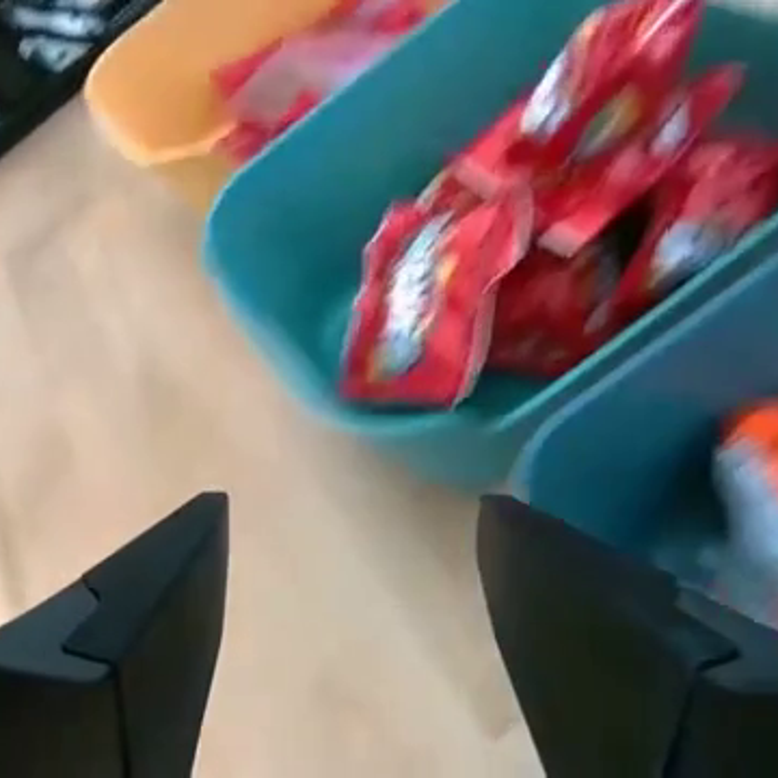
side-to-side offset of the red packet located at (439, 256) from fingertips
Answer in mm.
right: 40 millimetres
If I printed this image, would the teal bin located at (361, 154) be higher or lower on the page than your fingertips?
higher
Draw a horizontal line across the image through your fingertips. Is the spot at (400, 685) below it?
yes
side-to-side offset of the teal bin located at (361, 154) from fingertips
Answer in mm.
right: 18 millimetres
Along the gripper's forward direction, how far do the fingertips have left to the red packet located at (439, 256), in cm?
14.4 centimetres
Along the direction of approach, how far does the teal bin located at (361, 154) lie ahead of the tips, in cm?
20.5 centimetres
